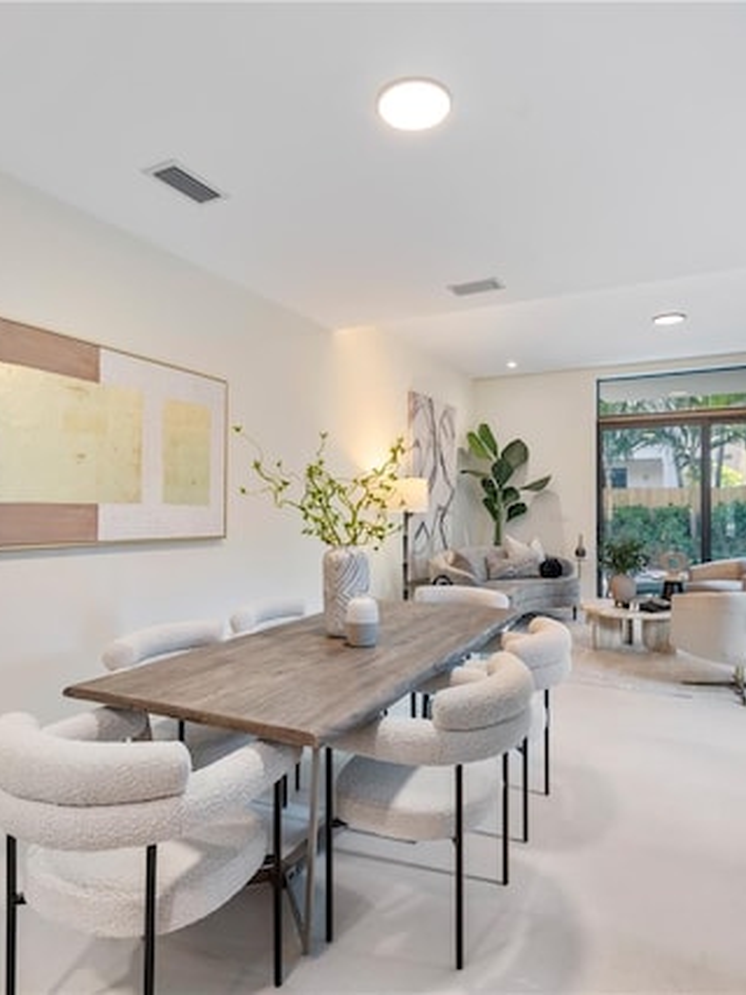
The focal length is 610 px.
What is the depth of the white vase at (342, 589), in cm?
233.4
